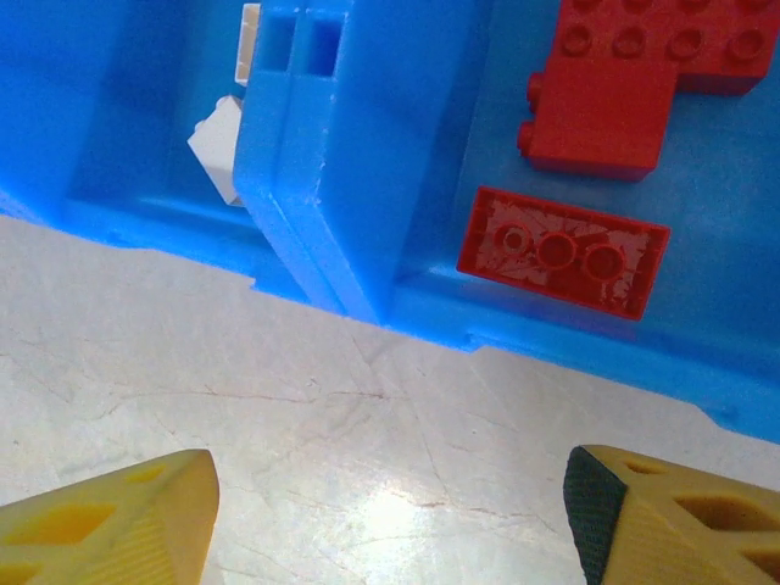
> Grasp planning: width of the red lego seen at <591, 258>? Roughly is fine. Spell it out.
three centimetres
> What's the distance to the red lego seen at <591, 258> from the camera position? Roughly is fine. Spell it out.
sixteen centimetres
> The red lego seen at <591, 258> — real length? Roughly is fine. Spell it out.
six centimetres
